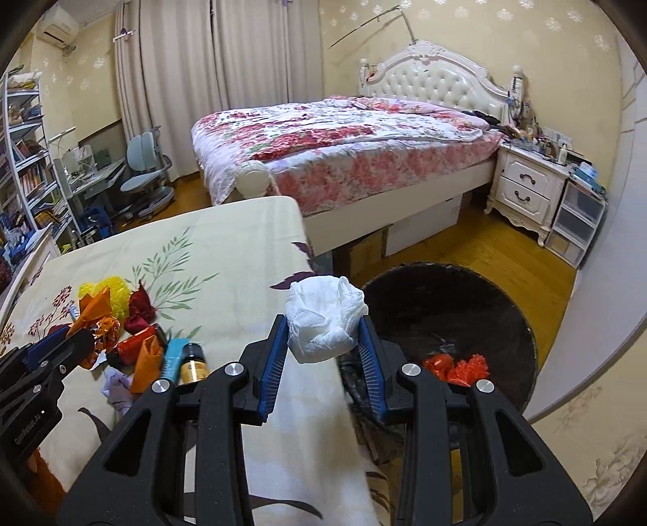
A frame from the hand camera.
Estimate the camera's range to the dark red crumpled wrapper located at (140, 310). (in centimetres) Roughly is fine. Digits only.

21

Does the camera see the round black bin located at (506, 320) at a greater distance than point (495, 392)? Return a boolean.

true

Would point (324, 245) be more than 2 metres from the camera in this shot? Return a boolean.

false

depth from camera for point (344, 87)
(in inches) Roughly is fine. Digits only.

107

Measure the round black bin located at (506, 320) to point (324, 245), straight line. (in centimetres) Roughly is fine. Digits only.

69

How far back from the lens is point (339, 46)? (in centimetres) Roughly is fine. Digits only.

231

